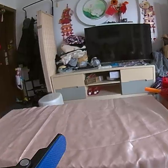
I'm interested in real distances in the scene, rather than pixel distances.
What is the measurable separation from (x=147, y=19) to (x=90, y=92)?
5.221 feet

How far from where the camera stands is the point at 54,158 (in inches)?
3.88

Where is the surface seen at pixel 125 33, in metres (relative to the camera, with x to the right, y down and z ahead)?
(0.624, -0.831, 1.946)

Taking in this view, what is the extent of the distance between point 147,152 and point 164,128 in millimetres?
144

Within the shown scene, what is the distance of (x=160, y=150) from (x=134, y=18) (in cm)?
222.5

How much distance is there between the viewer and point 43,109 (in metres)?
0.829

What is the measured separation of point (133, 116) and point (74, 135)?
0.871ft

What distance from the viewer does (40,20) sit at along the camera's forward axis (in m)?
1.667

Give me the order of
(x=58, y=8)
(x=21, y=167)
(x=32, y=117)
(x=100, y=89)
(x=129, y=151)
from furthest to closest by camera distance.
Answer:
(x=58, y=8)
(x=100, y=89)
(x=32, y=117)
(x=129, y=151)
(x=21, y=167)

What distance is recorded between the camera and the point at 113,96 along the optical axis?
1.786 meters

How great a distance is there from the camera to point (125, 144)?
0.370 metres

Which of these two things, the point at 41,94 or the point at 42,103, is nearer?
the point at 42,103

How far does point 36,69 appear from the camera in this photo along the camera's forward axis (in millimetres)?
2280

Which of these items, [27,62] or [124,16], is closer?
[124,16]

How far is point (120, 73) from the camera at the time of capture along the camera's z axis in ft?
5.561

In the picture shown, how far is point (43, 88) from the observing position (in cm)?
232.4

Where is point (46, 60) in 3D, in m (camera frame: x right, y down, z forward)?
(-0.545, -0.343, 1.818)

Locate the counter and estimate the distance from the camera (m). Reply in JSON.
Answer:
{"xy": [84, 129], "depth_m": 0.513}
